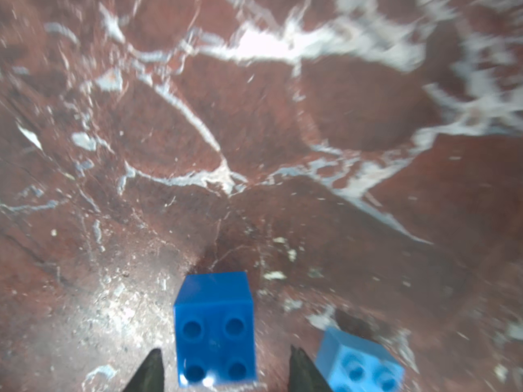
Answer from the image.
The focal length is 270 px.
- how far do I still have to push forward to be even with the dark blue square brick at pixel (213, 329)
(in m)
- 0.013 m
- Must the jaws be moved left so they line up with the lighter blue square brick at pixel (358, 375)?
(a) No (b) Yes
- (a) No
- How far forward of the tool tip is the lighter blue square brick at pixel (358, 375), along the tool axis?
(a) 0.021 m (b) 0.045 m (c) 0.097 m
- (a) 0.021 m
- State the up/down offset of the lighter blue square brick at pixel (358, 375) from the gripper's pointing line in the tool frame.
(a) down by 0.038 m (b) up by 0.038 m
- (a) down by 0.038 m
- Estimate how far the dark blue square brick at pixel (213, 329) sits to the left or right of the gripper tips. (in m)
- left by 0.005 m
